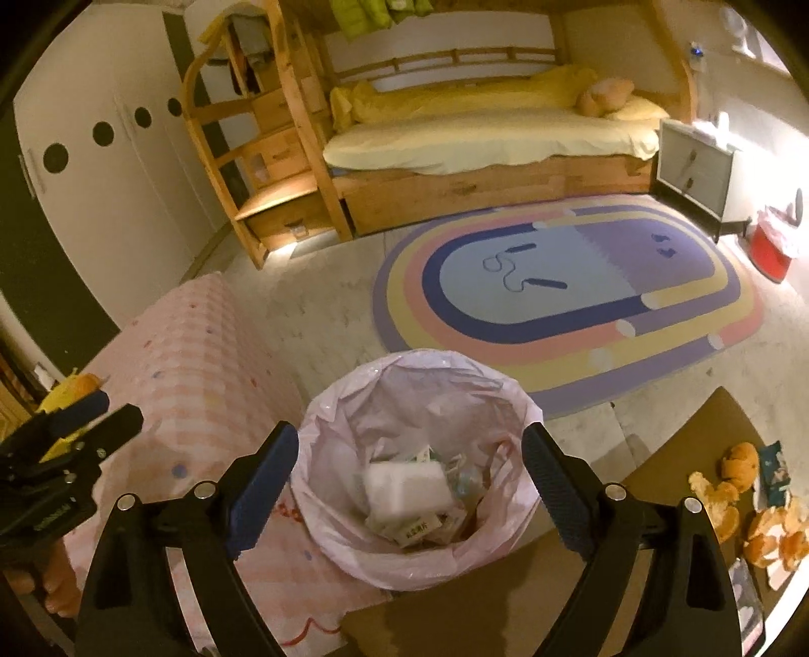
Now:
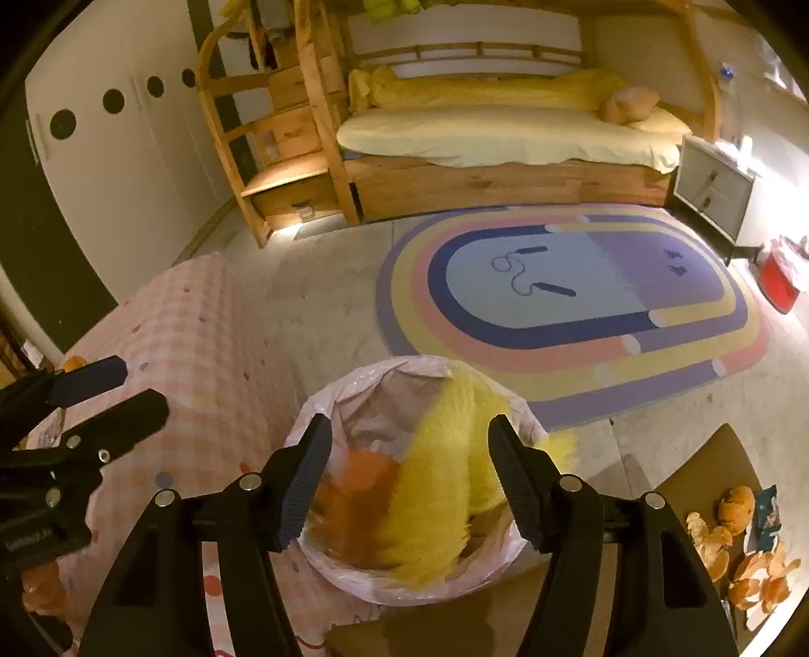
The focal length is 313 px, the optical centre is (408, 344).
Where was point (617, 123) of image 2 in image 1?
[595, 115]
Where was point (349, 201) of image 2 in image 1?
[341, 217]
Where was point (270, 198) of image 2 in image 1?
[263, 220]
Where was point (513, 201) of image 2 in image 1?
[500, 203]
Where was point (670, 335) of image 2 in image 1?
[664, 316]
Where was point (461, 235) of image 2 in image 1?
[451, 240]
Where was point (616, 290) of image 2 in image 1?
[606, 278]
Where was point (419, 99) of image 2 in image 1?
[400, 111]
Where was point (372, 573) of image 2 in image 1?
[382, 556]
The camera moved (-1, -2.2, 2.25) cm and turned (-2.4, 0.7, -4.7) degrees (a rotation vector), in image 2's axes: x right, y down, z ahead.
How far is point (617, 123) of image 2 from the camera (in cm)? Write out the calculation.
Match in image 1: (595, 115)
Lens distortion: too large to triangulate
Depth: about 107.6 cm
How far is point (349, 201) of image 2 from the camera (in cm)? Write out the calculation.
Match in image 1: (341, 217)
Lens distortion: too large to triangulate
Depth: about 111.2 cm
